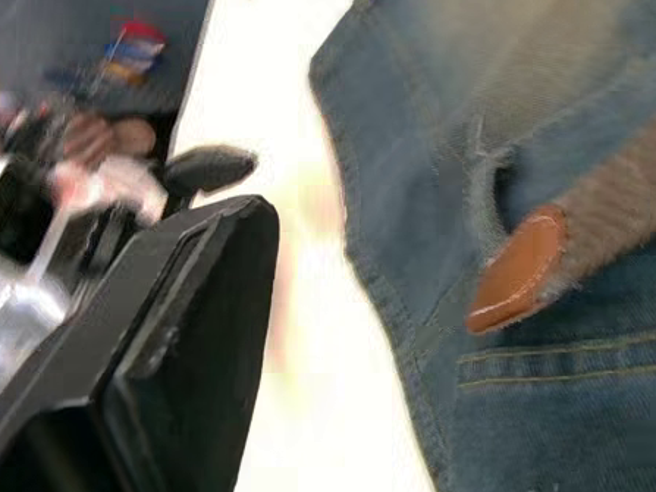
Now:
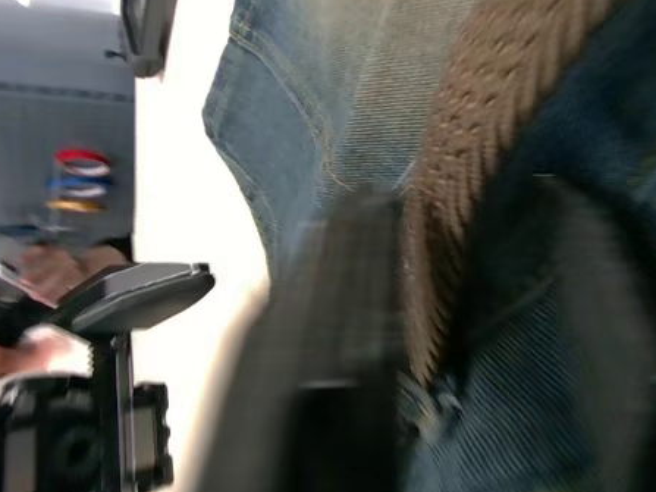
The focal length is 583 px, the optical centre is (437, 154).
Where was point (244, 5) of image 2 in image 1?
out of view
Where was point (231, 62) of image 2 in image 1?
[347, 27]
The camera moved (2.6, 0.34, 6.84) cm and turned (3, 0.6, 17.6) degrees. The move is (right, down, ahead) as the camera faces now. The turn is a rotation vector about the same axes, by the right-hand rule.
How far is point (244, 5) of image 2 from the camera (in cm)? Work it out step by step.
In image 1: out of view, so can't triangulate
Depth ≈ 28.3 cm
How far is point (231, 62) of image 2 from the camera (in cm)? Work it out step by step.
In image 1: (347, 27)
Lens distortion: small
Without the rotation = (347, 27) rotated by (-3, -0.6, -17.6) degrees = (312, 92)
Disparity in x = 312 − 231 = 81 px
Pixels from centre = 312 − 437 = -125 px
Depth = (focal length × move right − pixels from centre × move ahead) / disparity = (583 × 2.6 − (-125) × 6.84) / 81 = (1515.8 − (-855)) / 81 = 2370.8 / 81 = 29.3 cm
